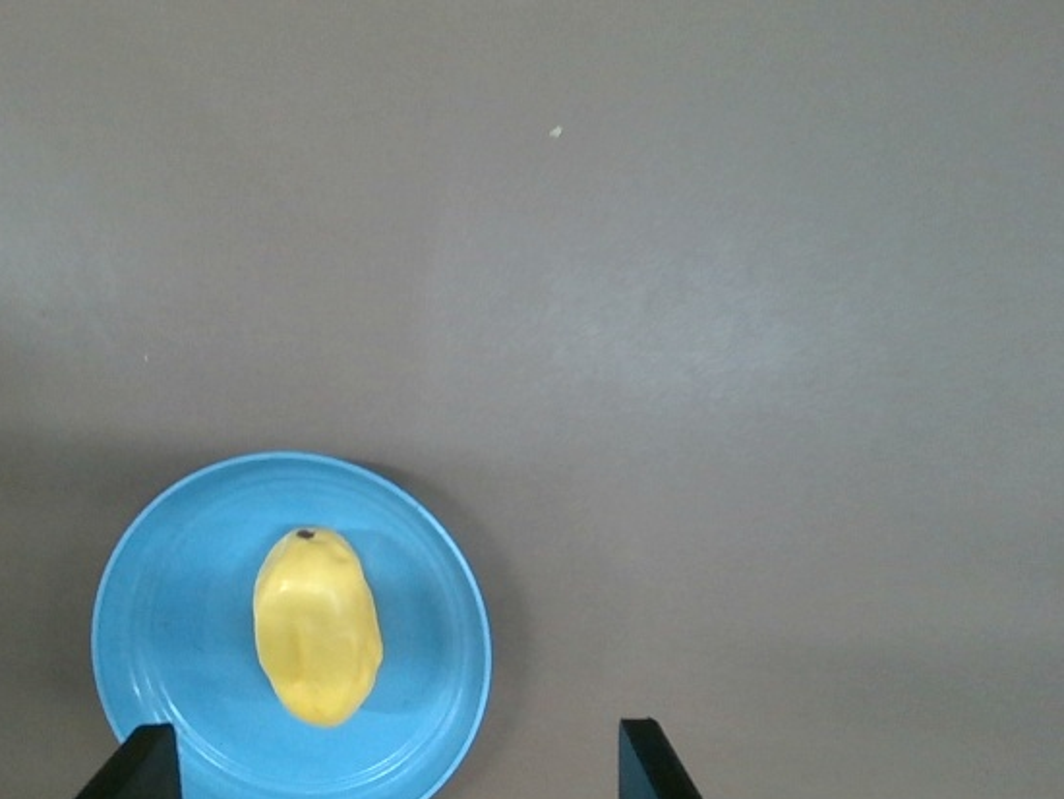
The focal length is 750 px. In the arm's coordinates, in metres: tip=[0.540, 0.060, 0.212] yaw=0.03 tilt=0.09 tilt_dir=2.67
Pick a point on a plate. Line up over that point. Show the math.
Plate: at (177, 600)
Where the gripper would land: (454, 564)
Offset right in the picture ≈ -0.144 m
Offset up in the picture ≈ -0.023 m
Picture right, in the arm's axes = (cos(yaw), sin(yaw)) = (cos(0.03), sin(0.03)) = (1.000, 0.030)
Picture up, in the arm's axes = (-sin(yaw), cos(yaw)) = (-0.030, 1.000)
Move = offset right × picture right + offset up × picture up = -0.144 × (1.000, 0.030) + (-0.023) × (-0.030, 1.000) = (-0.143, -0.027) m
Goal = tip + move = (0.540, 0.060) + (-0.143, -0.027) = (0.397, 0.033) m
Length of the move = √((-0.143)² + (-0.027)²) = 0.146 m
Lined up already (within 0.02 m)? 0.146 ≥ 0.02, so no
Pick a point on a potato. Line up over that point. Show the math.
Potato: at (316, 629)
Where the gripper would land: (454, 564)
Offset right in the picture ≈ -0.057 m
Offset up in the picture ≈ -0.019 m
Picture right, in the arm's axes = (cos(yaw), sin(yaw)) = (cos(0.03), sin(0.03)) = (1.000, 0.030)
Picture up, in the arm's axes = (-sin(yaw), cos(yaw)) = (-0.030, 1.000)
Move = offset right × picture right + offset up × picture up = -0.057 × (1.000, 0.030) + (-0.019) × (-0.030, 1.000) = (-0.056, -0.021) m
Goal = tip + move = (0.540, 0.060) + (-0.056, -0.021) = (0.484, 0.039) m
Length of the move = √((-0.056)² + (-0.021)²) = 0.060 m
Lined up already (within 0.02 m)? 0.060 ≥ 0.02, so no
